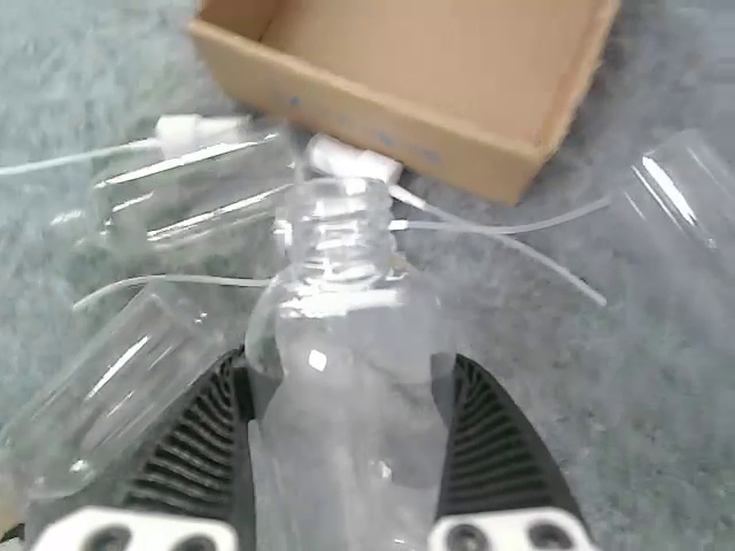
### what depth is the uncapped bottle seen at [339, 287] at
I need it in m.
about 0.113 m

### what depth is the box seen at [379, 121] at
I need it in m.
about 0.213 m

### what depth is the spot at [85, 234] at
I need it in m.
about 0.262 m

